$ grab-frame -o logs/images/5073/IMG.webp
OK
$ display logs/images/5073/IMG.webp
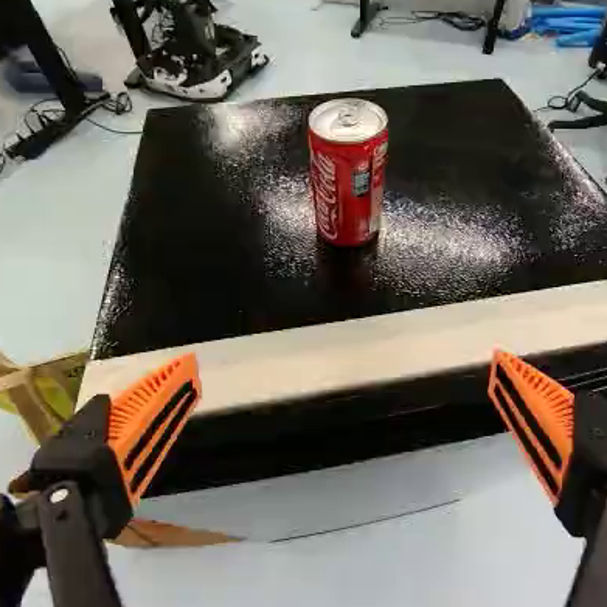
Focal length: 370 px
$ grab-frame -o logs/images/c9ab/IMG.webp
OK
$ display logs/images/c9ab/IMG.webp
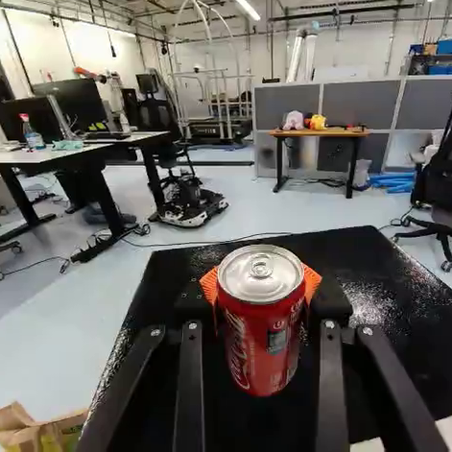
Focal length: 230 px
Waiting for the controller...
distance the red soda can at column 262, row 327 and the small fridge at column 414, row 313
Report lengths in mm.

About 267 millimetres.

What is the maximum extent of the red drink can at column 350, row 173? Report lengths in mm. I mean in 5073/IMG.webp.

About 114 millimetres.

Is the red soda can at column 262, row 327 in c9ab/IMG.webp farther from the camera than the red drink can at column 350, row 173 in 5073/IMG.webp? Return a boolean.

False

